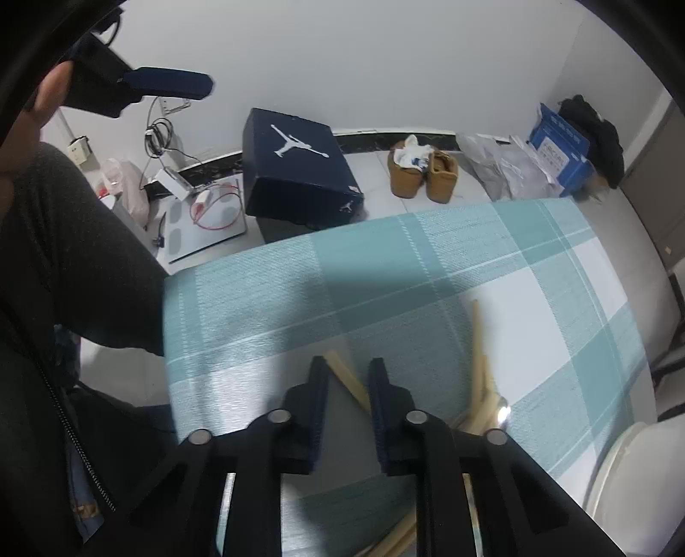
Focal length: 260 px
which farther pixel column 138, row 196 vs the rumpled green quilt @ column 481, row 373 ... not visible
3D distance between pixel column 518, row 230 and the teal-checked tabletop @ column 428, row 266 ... 3.6 inches
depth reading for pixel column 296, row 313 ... 5.2 inches
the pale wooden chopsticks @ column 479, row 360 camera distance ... 4.8 inches
